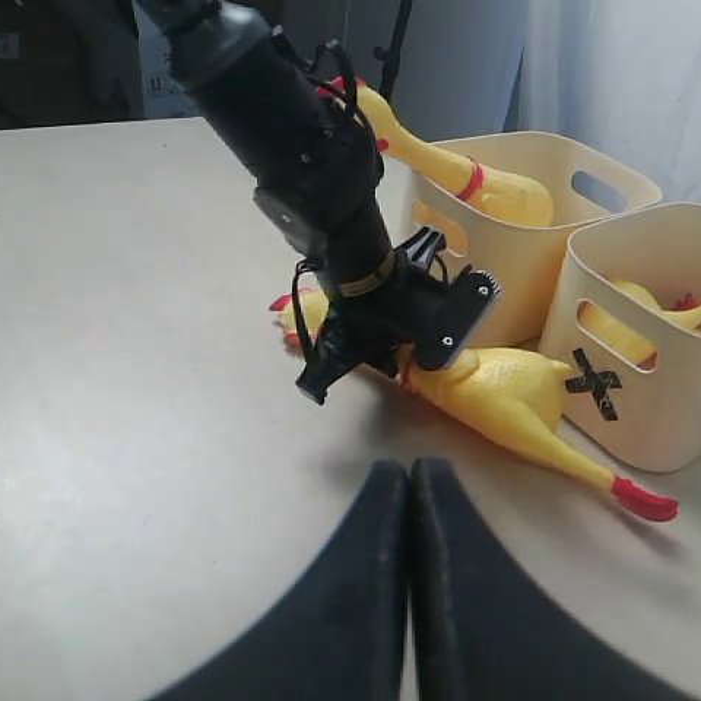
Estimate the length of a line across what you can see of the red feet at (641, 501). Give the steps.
True size ≈ 5.1 cm
Edges: (611, 489), (676, 515)
Apparent size = √((676 − 611)² + (515 − 489)²) = 70 px
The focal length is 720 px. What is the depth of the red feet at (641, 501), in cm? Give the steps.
Depth = focal length × true size ÷ apparent size = 720 × 5.1 ÷ 70 = 52.5 cm
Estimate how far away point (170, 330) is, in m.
0.630
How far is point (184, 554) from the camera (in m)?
0.454
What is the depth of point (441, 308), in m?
0.487
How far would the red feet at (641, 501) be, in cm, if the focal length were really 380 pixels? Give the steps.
Depth = focal length × true size ÷ apparent size = 380 × 5.1 ÷ 70 = 27.7 cm
